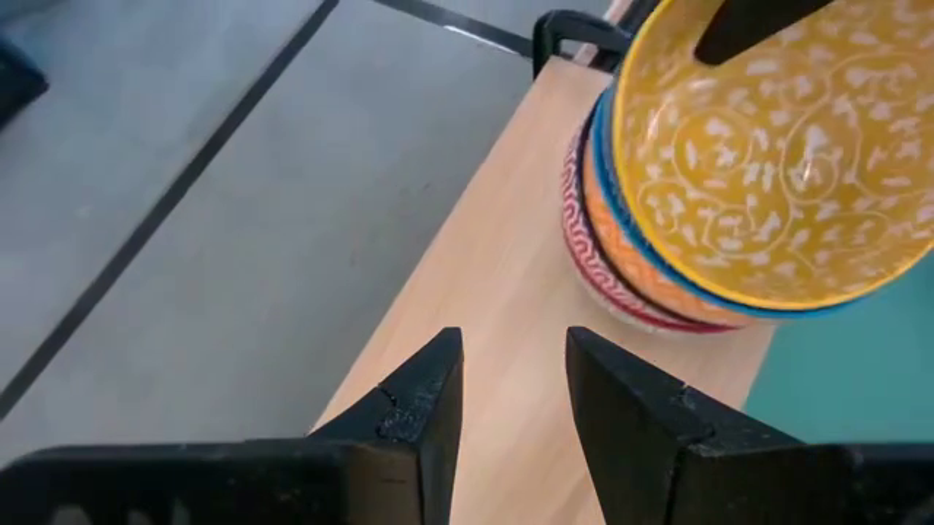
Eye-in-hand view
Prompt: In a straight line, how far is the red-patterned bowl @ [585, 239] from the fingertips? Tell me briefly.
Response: About 10.1 centimetres from the red-patterned bowl @ [585, 239].

